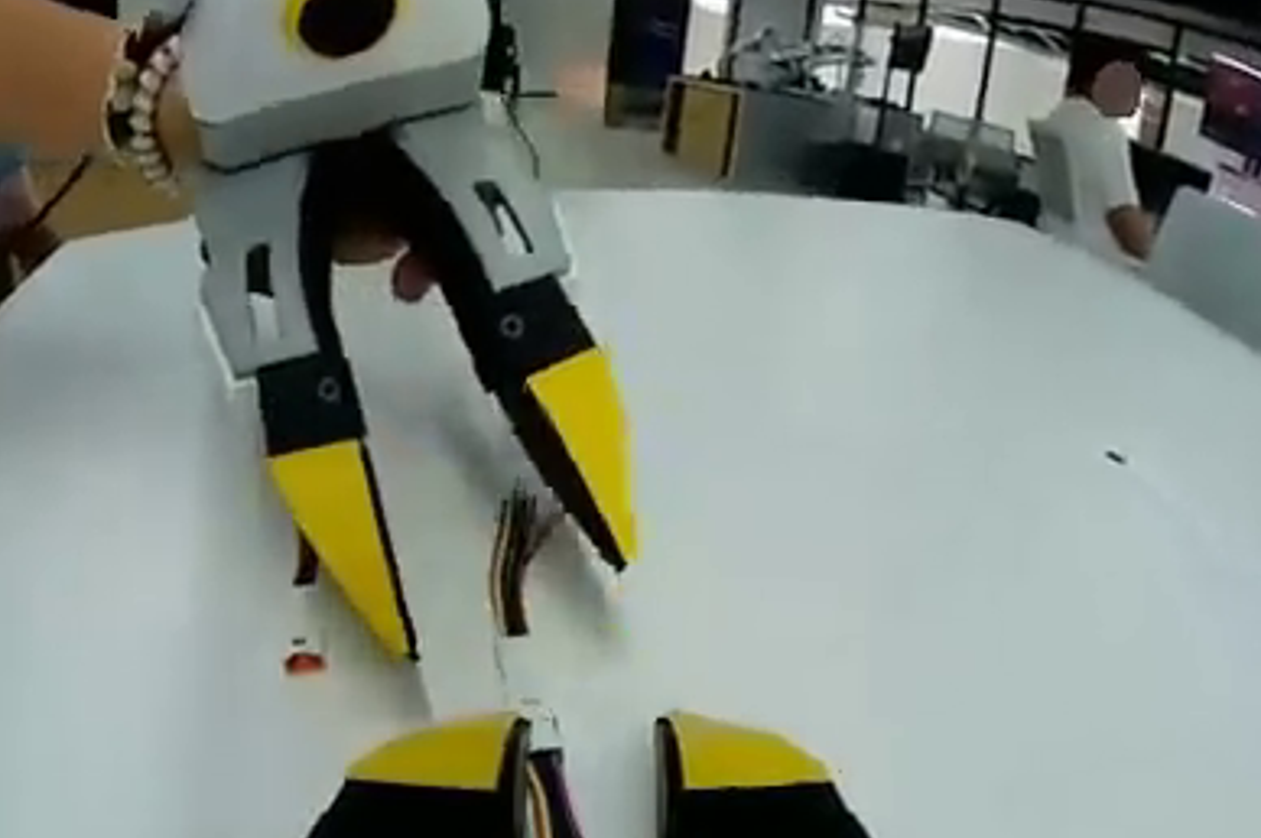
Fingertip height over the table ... 2.4 cm
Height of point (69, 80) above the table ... 14.0 cm
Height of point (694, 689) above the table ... 0.0 cm
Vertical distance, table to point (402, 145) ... 11.0 cm
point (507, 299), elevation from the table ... 7.7 cm
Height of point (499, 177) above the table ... 10.2 cm
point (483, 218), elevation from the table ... 9.3 cm
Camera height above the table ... 13.6 cm
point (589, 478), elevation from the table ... 4.6 cm
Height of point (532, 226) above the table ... 9.1 cm
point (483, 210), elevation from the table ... 9.5 cm
